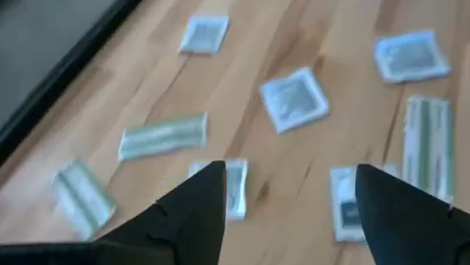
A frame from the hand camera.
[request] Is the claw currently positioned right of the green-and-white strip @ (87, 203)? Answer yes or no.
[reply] yes
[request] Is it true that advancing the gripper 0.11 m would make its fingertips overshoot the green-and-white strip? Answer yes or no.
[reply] no
